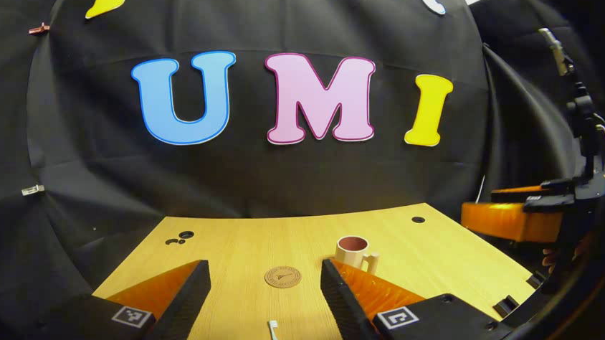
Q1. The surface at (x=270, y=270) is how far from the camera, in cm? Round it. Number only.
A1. 55

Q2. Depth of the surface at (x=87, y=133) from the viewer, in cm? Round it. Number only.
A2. 53

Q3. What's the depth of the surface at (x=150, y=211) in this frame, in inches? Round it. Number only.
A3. 29

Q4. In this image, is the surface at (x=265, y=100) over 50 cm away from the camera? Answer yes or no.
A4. Yes

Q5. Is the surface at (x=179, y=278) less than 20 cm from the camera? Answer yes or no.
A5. Yes

